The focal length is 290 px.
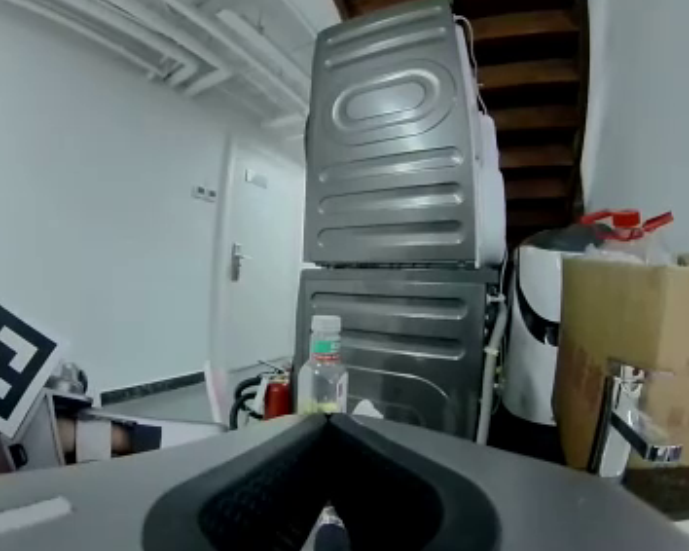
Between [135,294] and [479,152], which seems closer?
[479,152]

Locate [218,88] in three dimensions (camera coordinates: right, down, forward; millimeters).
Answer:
(-1026, -1540, 2045)

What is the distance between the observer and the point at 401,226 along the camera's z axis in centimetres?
71.8

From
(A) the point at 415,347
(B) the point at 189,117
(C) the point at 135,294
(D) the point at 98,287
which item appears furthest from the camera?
(B) the point at 189,117

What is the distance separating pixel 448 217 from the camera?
2.188ft

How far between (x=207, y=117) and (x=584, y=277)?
8.350 feet

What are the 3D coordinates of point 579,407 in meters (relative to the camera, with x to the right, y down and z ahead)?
(0.485, 0.275, 0.493)

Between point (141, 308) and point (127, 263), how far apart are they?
31.0 centimetres

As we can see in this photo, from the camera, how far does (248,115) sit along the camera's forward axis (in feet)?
7.88

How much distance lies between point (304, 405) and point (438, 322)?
15.62 inches

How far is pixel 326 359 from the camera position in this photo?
393 mm

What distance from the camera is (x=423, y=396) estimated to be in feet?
2.23

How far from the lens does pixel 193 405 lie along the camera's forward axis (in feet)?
5.76

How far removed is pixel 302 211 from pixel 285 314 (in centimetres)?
113.4

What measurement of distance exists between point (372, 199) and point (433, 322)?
1.135ft

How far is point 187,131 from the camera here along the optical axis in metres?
1.91

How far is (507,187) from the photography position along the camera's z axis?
6.370 ft

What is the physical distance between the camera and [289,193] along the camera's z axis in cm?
295.2

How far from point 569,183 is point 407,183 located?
182.7 cm

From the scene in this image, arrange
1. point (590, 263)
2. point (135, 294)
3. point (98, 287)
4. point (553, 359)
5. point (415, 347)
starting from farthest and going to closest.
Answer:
point (135, 294)
point (98, 287)
point (553, 359)
point (415, 347)
point (590, 263)

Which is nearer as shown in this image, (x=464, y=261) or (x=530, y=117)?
(x=464, y=261)

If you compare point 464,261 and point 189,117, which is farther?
point 189,117

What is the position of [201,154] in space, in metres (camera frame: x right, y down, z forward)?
(-1.106, -0.935, 2.030)
